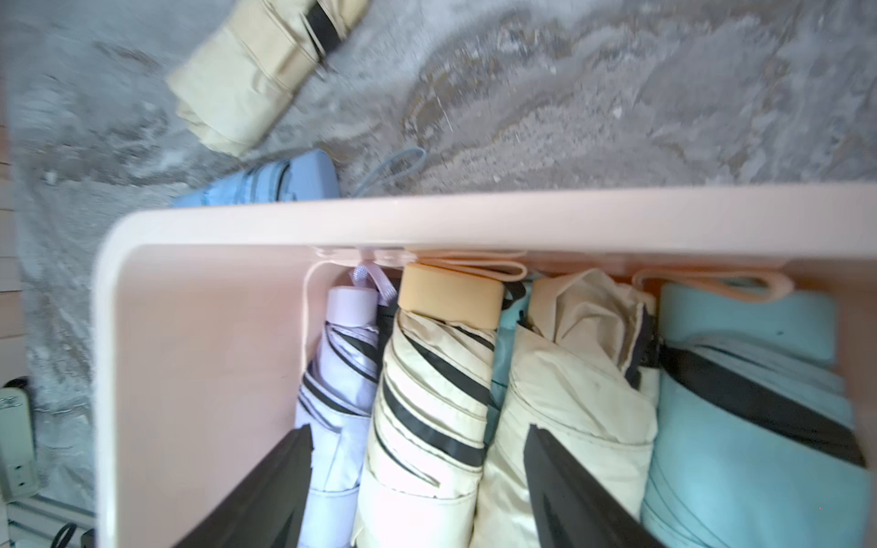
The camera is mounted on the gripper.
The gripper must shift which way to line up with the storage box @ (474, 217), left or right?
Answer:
right
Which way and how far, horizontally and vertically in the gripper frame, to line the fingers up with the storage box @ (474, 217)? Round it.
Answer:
right: 1 centimetre, up: 7 centimetres
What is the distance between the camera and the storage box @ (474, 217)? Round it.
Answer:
~7 centimetres
